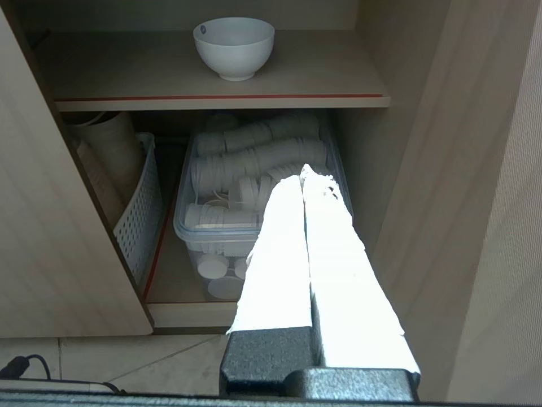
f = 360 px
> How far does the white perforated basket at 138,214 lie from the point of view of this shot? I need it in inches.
28.2 inches
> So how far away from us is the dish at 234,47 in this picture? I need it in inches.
18.6 inches
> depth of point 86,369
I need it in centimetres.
71.9 centimetres
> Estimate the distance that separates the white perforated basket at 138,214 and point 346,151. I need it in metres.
0.427 metres
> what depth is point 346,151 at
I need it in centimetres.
71.2 centimetres
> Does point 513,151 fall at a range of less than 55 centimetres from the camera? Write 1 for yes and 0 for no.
1
